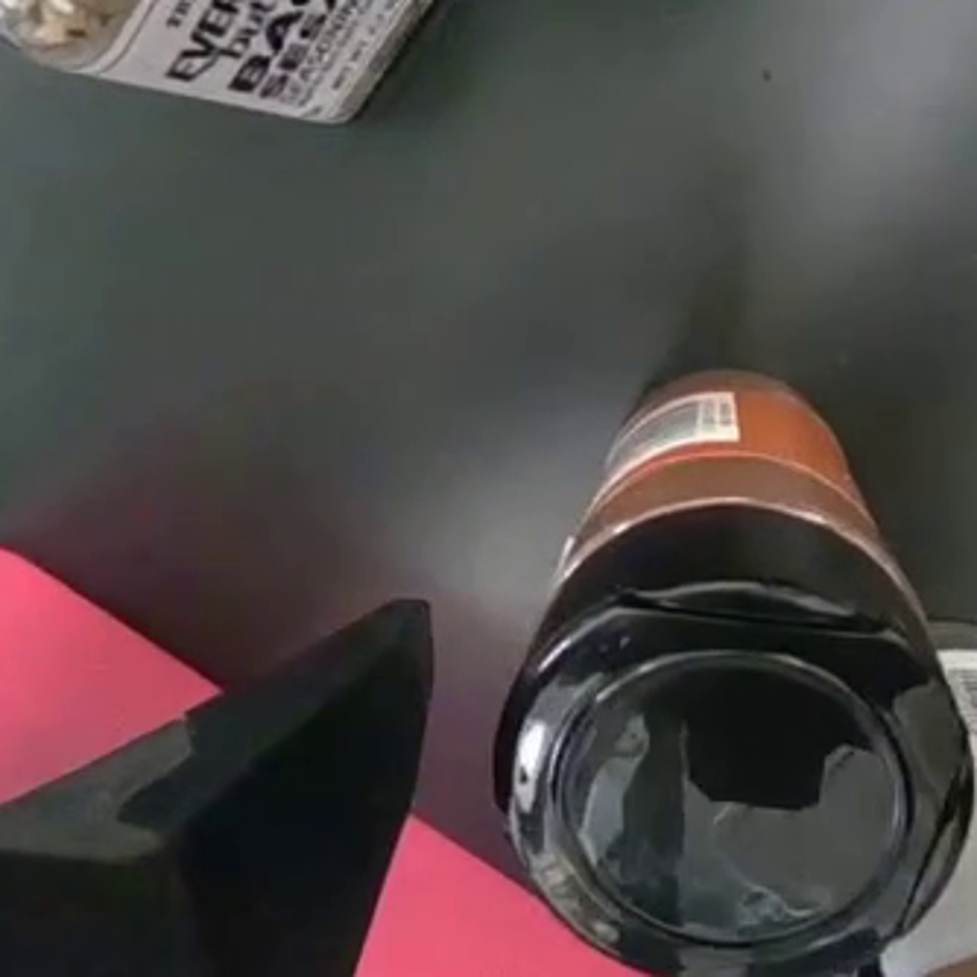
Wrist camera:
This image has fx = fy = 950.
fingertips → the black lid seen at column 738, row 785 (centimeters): 2.7
